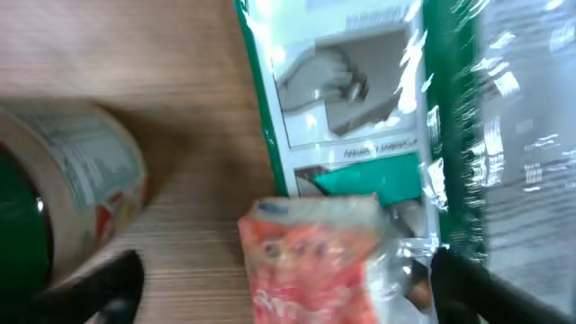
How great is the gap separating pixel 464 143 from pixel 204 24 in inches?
4.59

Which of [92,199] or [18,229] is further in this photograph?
[92,199]

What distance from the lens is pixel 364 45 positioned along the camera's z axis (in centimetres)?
10.5

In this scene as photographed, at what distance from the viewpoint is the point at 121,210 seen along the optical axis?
0.109 meters

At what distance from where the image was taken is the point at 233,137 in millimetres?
132

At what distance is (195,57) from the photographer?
12.5cm

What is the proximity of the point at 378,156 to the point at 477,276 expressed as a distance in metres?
0.054

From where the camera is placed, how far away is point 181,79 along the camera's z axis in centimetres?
12.6

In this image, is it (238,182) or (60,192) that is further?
(238,182)

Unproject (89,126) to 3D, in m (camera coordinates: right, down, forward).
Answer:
(-0.074, -0.013, 0.107)

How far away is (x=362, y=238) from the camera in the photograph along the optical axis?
0.107m

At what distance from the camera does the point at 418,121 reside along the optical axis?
0.373 feet

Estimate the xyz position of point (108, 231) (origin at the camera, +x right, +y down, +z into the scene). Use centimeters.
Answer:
(-6.5, 2.5, 10.4)

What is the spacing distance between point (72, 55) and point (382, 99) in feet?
0.427

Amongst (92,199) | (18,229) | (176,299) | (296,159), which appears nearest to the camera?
(18,229)

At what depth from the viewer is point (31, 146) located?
0.079 m

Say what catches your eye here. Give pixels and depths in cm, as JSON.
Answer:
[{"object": "red packet", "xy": [315, 243], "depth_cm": 10.8}, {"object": "green-lidded jar", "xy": [63, 207], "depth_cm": 8.0}]

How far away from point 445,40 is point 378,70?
2.5cm
